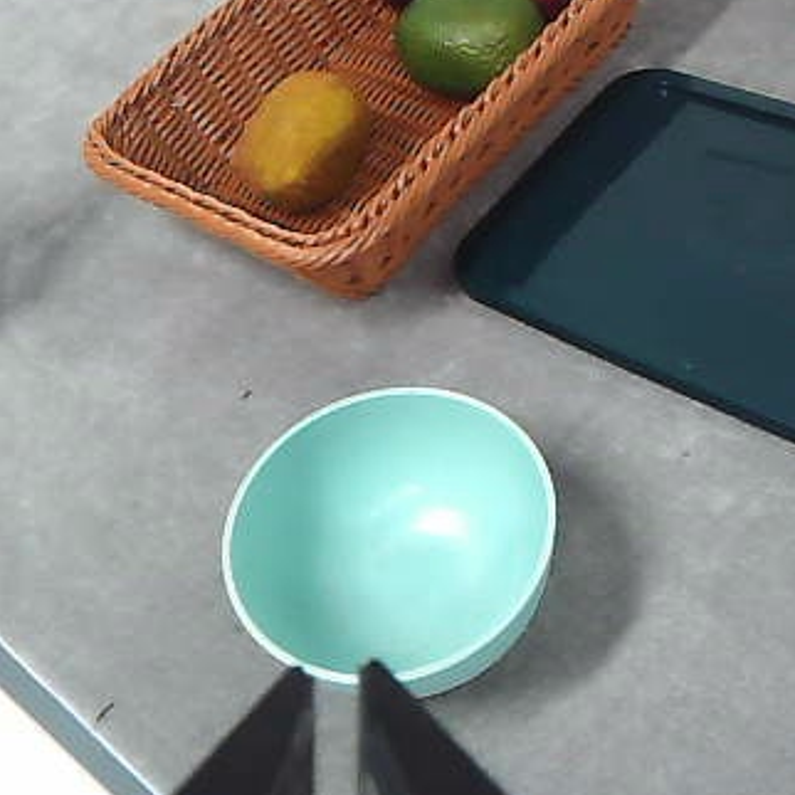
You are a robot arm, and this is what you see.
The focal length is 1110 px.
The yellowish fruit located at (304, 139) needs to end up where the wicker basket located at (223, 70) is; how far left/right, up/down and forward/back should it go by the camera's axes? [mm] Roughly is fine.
Left: 45 mm, up: 56 mm, forward: 72 mm.
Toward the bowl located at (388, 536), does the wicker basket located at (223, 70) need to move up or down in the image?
Down.
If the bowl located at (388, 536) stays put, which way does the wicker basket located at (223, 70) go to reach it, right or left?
Right.
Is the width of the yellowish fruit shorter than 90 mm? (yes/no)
Yes.
